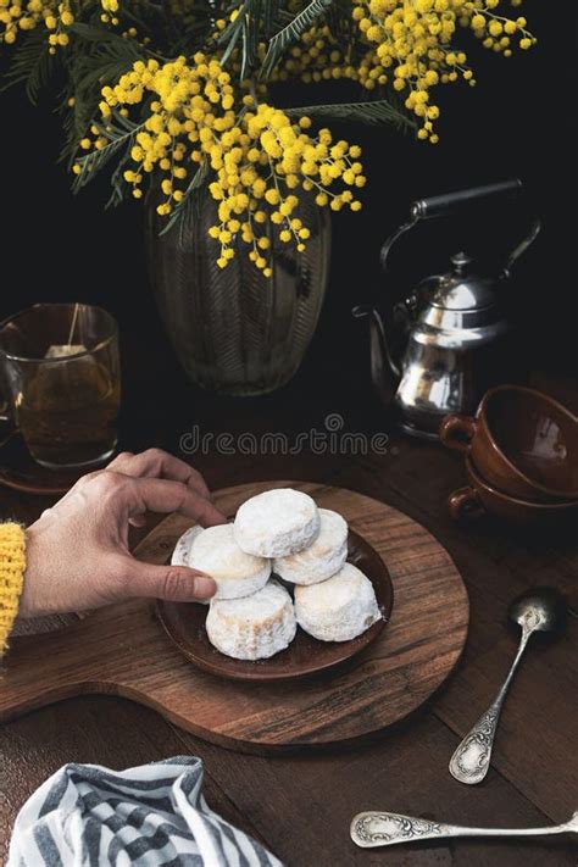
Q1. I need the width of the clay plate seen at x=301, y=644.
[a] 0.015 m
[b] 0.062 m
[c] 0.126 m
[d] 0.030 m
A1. c

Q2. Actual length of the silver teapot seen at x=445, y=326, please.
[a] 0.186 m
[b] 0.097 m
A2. a

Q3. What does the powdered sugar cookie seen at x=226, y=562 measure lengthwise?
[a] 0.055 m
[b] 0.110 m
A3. a

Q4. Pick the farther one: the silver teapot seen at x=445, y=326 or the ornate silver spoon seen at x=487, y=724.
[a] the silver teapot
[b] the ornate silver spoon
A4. a

